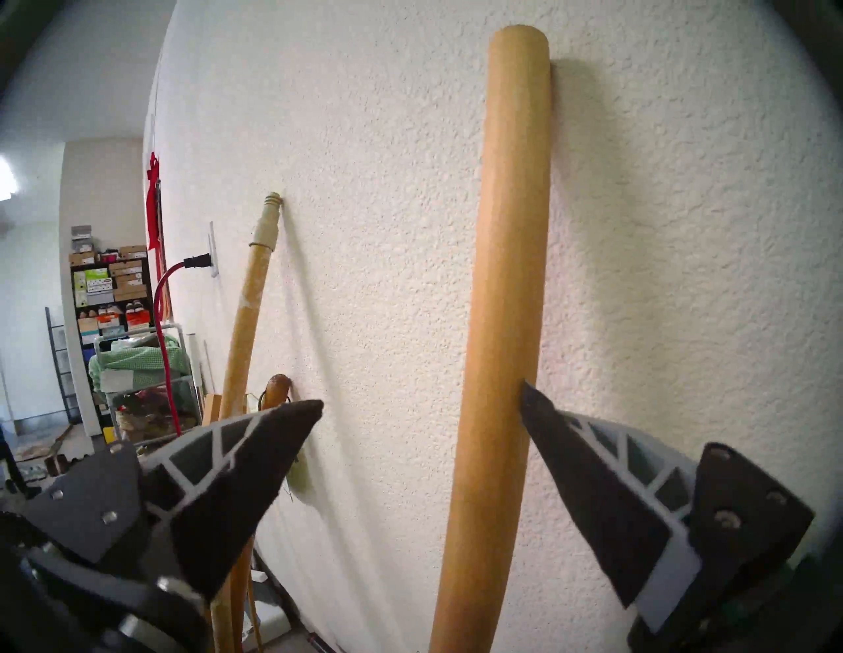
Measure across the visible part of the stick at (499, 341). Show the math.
Physical size ≈ 2.9 cm
Edges: (468, 338), (538, 345)
Size in the image = sqrt((538 - 468)^2 + (345 - 338)^2) = 70 px
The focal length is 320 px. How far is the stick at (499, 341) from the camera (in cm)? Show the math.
Distance from the camera = focal length * physical size / size in the image = 320 * 2.9 / 70 = 13.3 cm
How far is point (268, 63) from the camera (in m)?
0.372
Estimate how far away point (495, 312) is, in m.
0.127
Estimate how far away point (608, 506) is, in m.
0.064
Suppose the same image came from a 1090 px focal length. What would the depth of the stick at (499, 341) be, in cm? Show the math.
Distance from the camera = focal length * physical size / size in the image = 1090 * 2.9 / 70 = 45.2 cm
